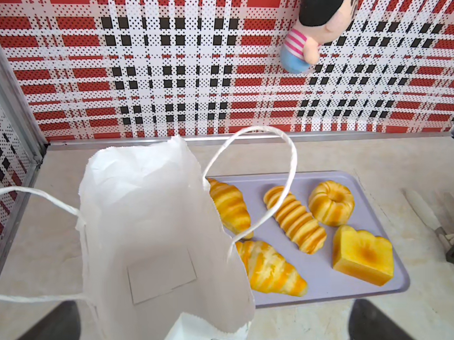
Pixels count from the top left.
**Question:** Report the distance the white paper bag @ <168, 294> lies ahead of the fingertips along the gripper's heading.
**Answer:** 257 mm

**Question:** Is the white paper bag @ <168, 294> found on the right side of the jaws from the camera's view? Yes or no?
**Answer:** no

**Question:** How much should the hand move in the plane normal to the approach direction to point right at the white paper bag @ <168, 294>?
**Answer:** left by 74 mm; down by 317 mm

